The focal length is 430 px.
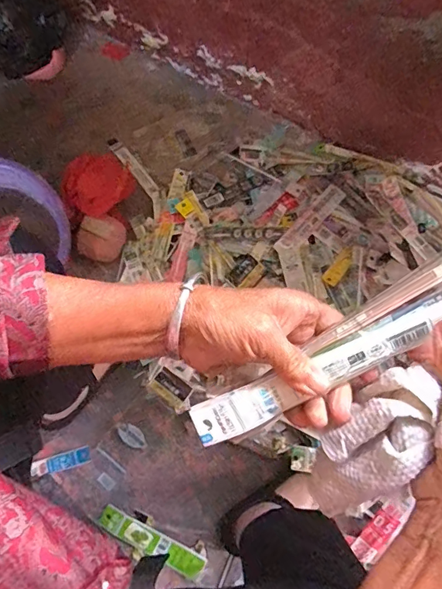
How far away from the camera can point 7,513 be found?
0.243 metres

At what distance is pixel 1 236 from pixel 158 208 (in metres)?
0.515

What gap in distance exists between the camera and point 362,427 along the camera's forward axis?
10.24 inches

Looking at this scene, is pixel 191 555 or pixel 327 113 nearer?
pixel 191 555

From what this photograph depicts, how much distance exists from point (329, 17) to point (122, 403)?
662mm

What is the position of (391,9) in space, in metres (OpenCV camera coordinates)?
(0.223, -0.373, 0.563)

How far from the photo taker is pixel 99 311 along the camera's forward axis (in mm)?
273

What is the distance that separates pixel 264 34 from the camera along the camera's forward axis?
694 millimetres

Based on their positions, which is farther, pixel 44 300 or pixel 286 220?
pixel 286 220

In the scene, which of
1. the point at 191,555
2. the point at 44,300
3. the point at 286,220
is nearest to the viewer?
the point at 44,300

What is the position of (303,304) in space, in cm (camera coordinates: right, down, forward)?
(5.4, 0.7, 28.3)

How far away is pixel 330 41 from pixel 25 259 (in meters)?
0.588

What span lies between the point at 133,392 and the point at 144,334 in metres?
0.461

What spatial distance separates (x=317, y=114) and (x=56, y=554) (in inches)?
30.68

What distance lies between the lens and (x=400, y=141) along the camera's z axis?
75.9 cm

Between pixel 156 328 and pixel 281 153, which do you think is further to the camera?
pixel 281 153

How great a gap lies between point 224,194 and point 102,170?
0.223 metres

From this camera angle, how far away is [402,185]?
81.4cm

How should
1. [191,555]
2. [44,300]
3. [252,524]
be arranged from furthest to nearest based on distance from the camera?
[191,555], [252,524], [44,300]

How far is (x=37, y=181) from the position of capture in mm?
727

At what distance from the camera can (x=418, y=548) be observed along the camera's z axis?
0.763 feet

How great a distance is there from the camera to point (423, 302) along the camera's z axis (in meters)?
0.266

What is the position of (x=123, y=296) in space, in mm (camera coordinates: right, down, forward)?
(-63, 1, 277)
